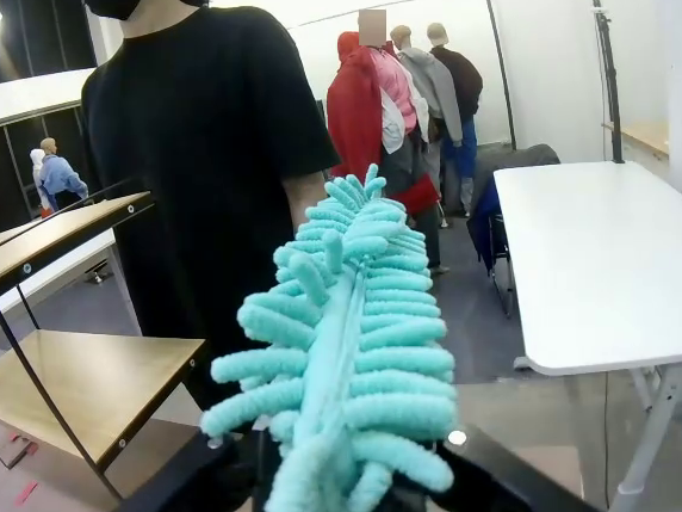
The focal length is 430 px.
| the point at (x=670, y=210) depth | 87.1 centimeters |
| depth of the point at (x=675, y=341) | 48.5 centimeters |
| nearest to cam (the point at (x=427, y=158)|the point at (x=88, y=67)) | the point at (x=427, y=158) |
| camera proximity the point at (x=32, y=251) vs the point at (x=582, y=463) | the point at (x=32, y=251) |
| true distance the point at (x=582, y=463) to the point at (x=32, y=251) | 154.8 centimeters |
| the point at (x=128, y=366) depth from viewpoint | 44.4 centimeters |
